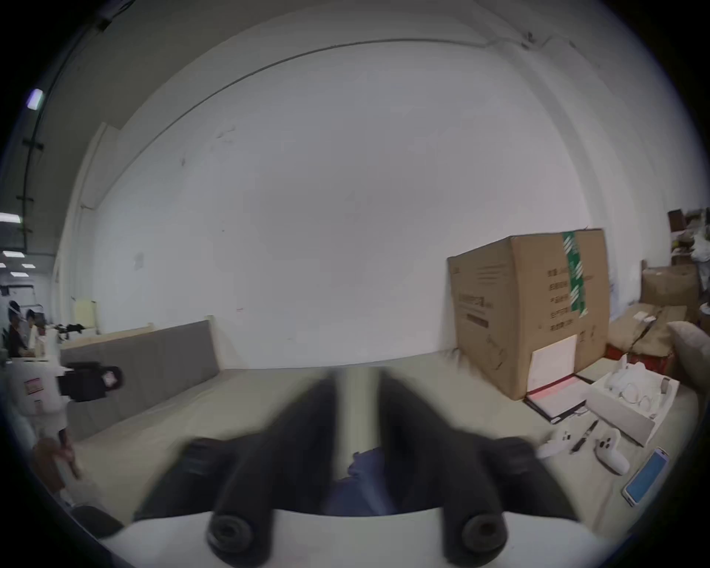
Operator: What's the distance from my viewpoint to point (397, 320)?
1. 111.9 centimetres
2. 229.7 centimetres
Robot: 1.
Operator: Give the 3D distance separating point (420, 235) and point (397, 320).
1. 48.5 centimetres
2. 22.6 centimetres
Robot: 1.
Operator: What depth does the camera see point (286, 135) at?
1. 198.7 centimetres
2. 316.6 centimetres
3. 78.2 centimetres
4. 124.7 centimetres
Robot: 4.
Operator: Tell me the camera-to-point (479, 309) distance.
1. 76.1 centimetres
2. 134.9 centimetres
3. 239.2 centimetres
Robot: 1.
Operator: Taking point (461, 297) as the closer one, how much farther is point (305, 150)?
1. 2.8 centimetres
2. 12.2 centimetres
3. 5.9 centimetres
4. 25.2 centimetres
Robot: 4.
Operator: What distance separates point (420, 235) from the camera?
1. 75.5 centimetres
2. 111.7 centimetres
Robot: 2.
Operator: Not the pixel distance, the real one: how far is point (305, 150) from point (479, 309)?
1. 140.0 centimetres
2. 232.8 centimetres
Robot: 1.
